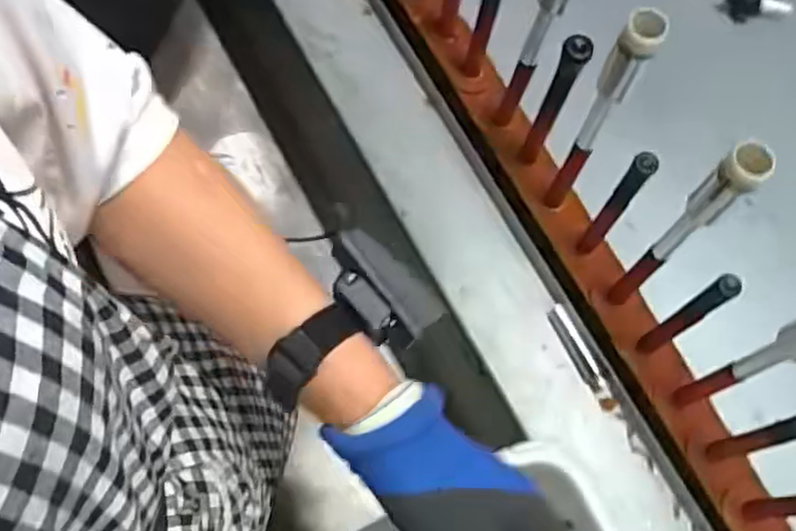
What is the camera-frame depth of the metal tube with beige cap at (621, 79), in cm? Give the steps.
Edges: (658, 9), (576, 148)
Physical span across the view ≈ 11.0 cm
Span in the image = √((658 - 576)² + (148 - 9)²) = 161 px
Focal length ≈ 670 px
Distance from the camera = focal length · physical span / span in the image = 670 · 11.0 / 161 = 45.8 cm
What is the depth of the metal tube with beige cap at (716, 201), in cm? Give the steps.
Edges: (651, 254), (769, 148)
Physical span across the view ≈ 10.2 cm
Span in the image = √((769 - 651)² + (254 - 148)²) = 159 px
Distance from the camera = focal length · physical span / span in the image = 670 · 10.2 / 159 = 43.0 cm
